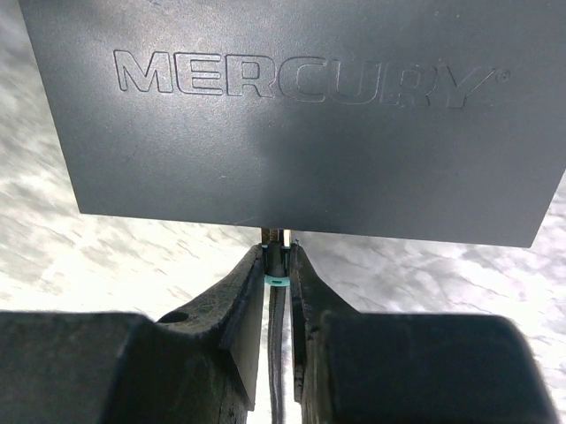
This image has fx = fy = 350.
[request] In this picture, how far from the camera is the plug at pixel column 279, row 267?
[reply] 144 millimetres
[request] Need the closer of the surface at column 387, row 117 and the surface at column 188, row 355 to the camera.
[reply] The surface at column 188, row 355
[request] What distance separates the embossed lettering at pixel column 305, row 81 from the camera?
[reply] 98 millimetres
[request] How much distance lies between the plug at pixel column 279, row 267 and the embossed lettering at pixel column 305, row 81, point to point?
[reply] 76 millimetres
[request] Determine whether the surface at column 252, row 33 is positioned at a distance of less than 200 millimetres from the camera. Yes or no?
[reply] Yes
[request] Give me the range from the camera to the surface at column 337, row 275.
[reply] 160 millimetres
[request] Work out whether the surface at column 189, row 27 or the surface at column 389, row 214 is the more distant one.
[reply] The surface at column 389, row 214
